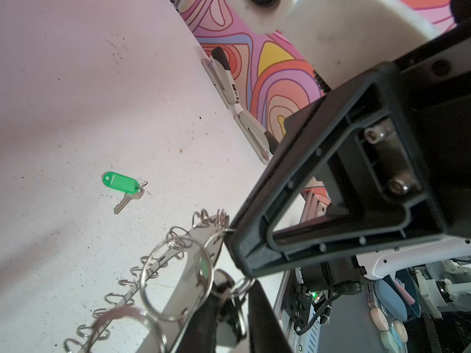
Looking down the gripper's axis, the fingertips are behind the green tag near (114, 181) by 210 millimetres.
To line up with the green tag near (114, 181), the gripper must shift left.
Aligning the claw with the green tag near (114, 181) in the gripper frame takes 163 millimetres to the left and 72 millimetres down.
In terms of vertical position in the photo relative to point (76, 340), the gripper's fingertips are further up.
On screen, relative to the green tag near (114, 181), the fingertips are lower.
